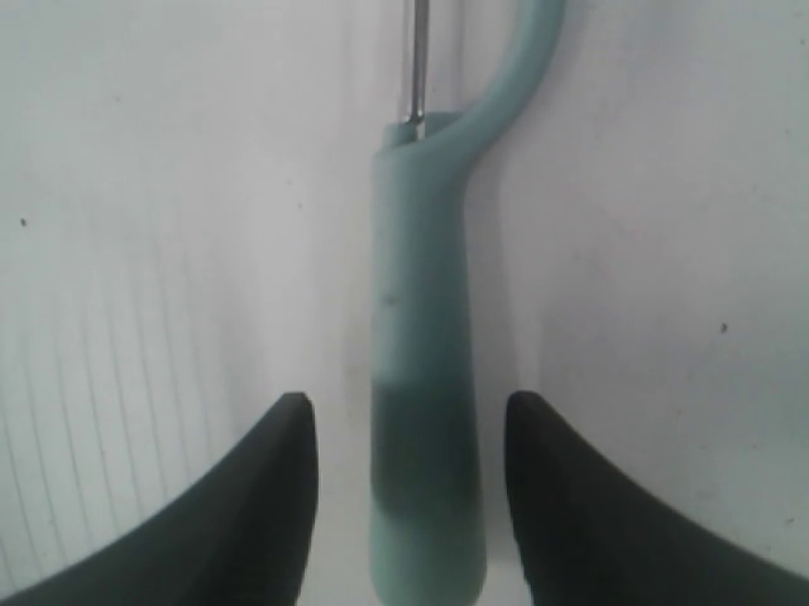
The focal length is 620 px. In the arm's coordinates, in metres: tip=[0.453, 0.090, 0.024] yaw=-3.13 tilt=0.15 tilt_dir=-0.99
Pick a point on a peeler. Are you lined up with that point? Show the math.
Peeler: pixel (427, 542)
Where the gripper would land: (411, 450)
Gap right in the picture: about 0.004 m
Gap up in the picture: about -0.018 m
Picture right, in the arm's axes = (cos(yaw), sin(yaw)) = (cos(-3.13), sin(-3.13)) = (-1.000, -0.012)
Picture up, in the arm's axes = (-sin(yaw), cos(yaw)) = (0.012, -1.000)
Move = gap right * picture right + gap up * picture up = 0.004 * (-1.000, -0.012) + (-0.018) * (0.012, -1.000) = (-0.004, 0.018) m
Target = tip + move = (0.453, 0.090) + (-0.004, 0.018) = (0.449, 0.108) m
Distance to move = sqrt((-0.004)^2 + 0.018^2) = 0.018 m
Lined up (within 0.02 m)? 0.018 < 0.02, so yes
